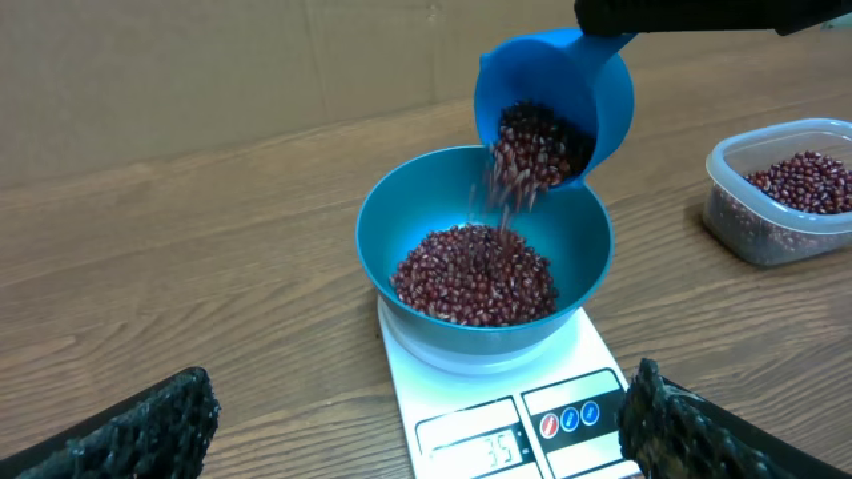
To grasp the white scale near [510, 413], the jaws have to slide right.
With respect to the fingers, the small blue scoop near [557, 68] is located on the right.
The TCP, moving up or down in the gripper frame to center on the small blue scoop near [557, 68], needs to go 2.1 in up.
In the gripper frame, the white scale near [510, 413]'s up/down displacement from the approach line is 6.0 in down.
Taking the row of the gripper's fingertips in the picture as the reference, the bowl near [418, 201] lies above it.
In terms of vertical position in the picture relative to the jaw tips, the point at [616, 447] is further down.
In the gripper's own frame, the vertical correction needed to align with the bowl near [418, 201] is 2.2 in down.
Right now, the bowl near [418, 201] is 10.5 in from the gripper tips.
